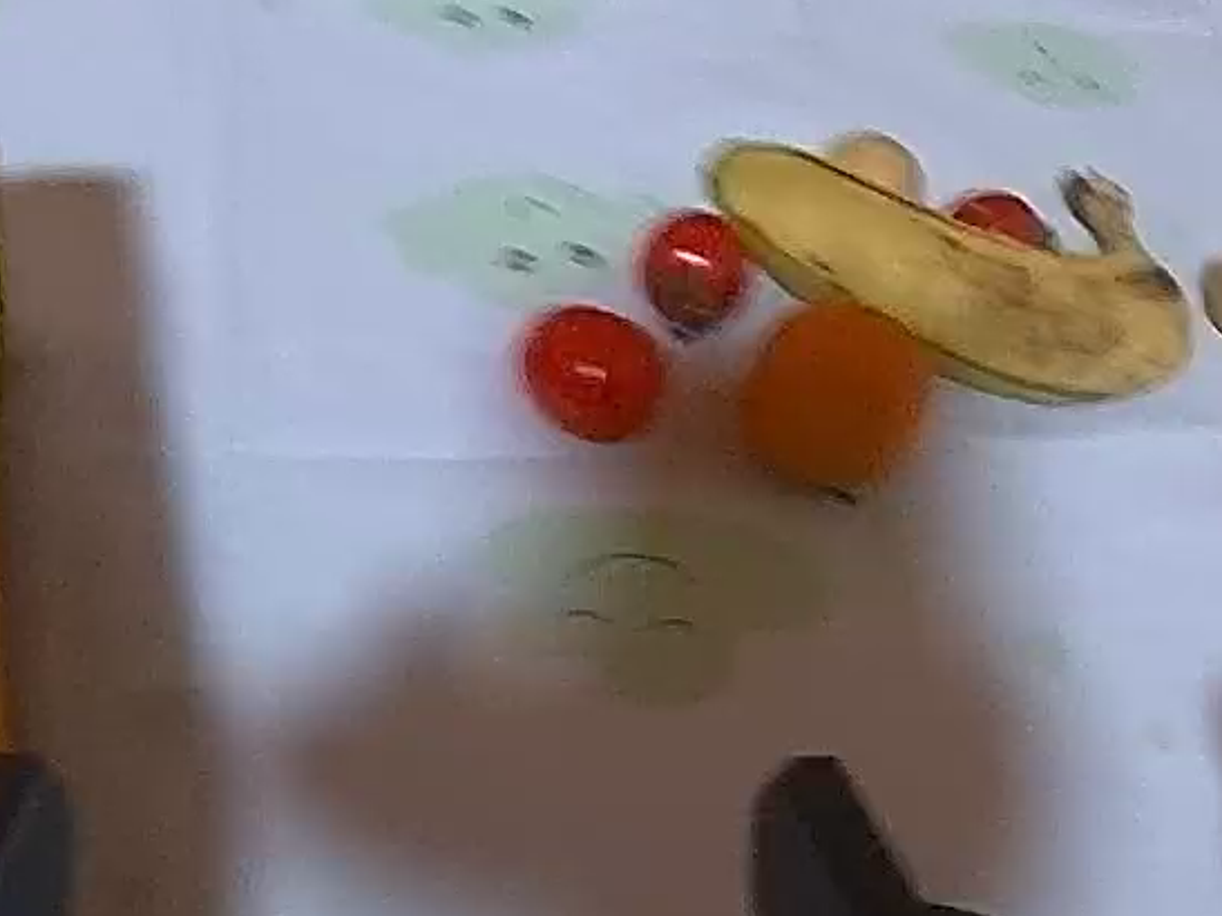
**How wide is the small orange at column 834, row 394 where the fingers would close on it (cm)? Just the number.**
3.6

**Estimate the camera's range to the small orange at column 834, row 394. (Unit: cm) Just the number.**
26.4

